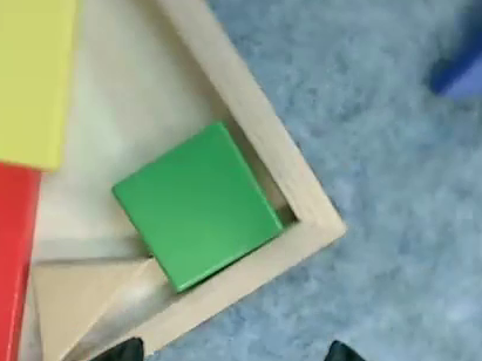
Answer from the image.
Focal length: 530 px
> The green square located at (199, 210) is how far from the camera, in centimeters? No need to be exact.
15
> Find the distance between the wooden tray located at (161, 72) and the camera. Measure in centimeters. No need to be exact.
15
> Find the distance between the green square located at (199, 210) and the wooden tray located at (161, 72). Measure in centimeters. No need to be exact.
4
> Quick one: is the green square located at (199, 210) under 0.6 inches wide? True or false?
False
